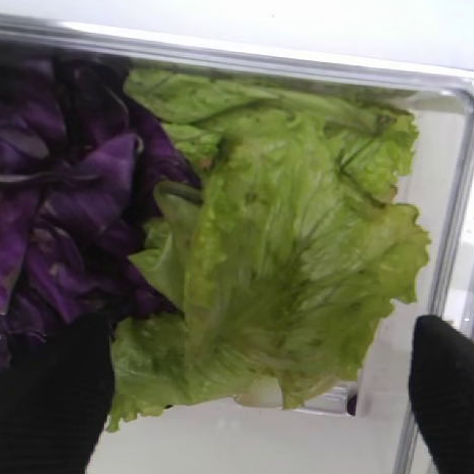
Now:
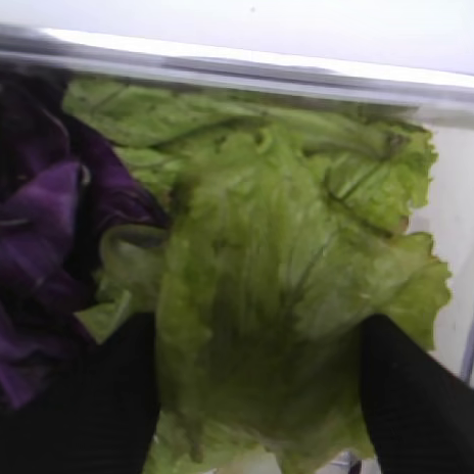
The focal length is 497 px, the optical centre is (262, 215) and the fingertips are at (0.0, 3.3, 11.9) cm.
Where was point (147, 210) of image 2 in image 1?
[186, 176]
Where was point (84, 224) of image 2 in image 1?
[136, 184]
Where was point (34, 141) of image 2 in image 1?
[100, 117]
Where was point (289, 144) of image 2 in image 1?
[314, 125]
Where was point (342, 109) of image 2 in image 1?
[343, 95]
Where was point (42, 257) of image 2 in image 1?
[105, 209]
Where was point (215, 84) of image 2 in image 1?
[243, 72]
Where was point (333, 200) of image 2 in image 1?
[343, 174]
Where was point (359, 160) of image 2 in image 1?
[356, 136]
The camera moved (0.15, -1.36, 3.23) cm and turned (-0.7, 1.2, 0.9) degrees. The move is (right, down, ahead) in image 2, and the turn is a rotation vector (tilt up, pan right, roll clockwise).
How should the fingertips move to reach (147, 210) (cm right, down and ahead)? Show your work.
In image 1: (186, 176)
Lens distortion: small
Without the rotation = (186, 176) rotated by (0.7, -1.2, -0.9) degrees = (175, 171)
Disparity in y = 171 − 210 = -39 px
Pixels from centre = 171 − 215 = -44 px
Depth = (focal length × move down − pixels from centre × move ahead) / disparity = (497 × (-1.36) − (-44) × 3.23) / (-39) = (-675.92 − (-142.12)) / (-39) = -533.8 / (-39) = 13.7 cm
Right of the camera = (x − centre x) × depth / focal length = (147 − 262) × 13.7 / 497 = -3.2 cm
Down from the camera = (y − centre y) × depth / focal length = (210 − 215) × 13.7 / 497 = -0.1 cm
From the fingertips = (right, down, depth) − fingertips = (-3.2, -0.1, 13.7) − (0.0, 3.3, 11.9) = (-3.2, -3.4, 1.8) cm
Would closing now pinch that exact spot? no
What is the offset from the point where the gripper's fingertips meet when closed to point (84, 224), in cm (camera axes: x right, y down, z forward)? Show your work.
In image 1: (136, 184)
Lens distortion: small
Without the rotation = (136, 184) rotated by (0.7, -1.2, -0.9) degrees = (124, 180)
Disparity in y = 180 − 224 = -44 px
Pixels from centre = 180 − 215 = -35 px
Depth = (focal length × move down − pixels from centre × move ahead) / disparity = (497 × (-1.36) − (-35) × 3.23) / (-44) = (-675.92 − (-113.05)) / (-44) = -562.87 / (-44) = 12.8 cm
Right of the camera = (x − centre x) × depth / focal length = (84 − 262) × 12.8 / 497 = -4.6 cm
Down from the camera = (y − centre y) × depth / focal length = (224 − 215) × 12.8 / 497 = 0.2 cm
From the fingertips = (right, down, depth) − fingertips = (-4.6, 0.2, 12.8) − (0.0, 3.3, 11.9) = (-4.6, -3.1, 0.9) cm
Would closing now pinch that exact spot? no
